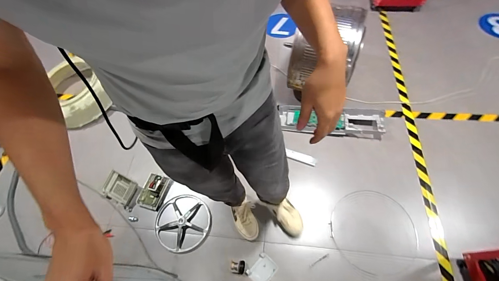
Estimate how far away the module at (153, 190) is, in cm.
131.0
